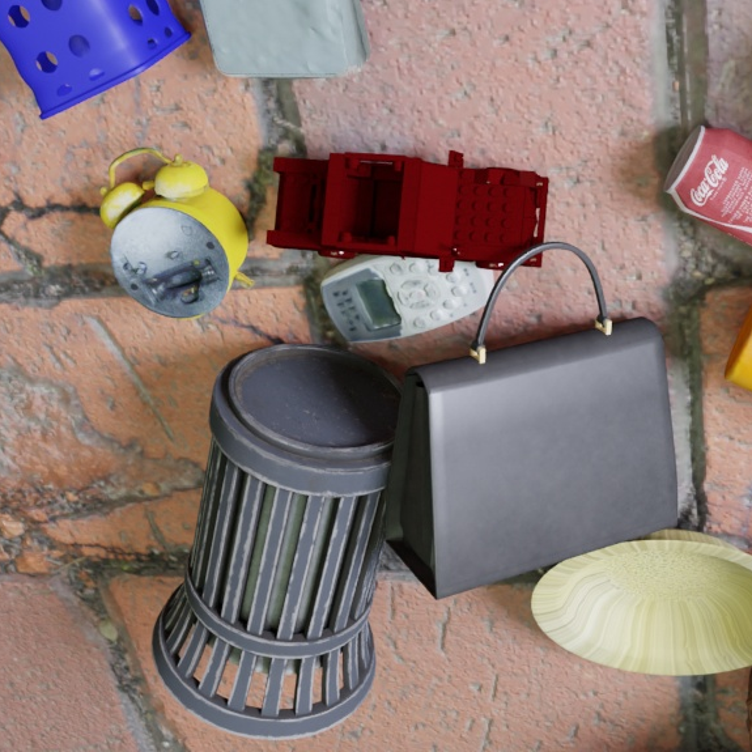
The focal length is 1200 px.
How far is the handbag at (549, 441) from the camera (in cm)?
73.2
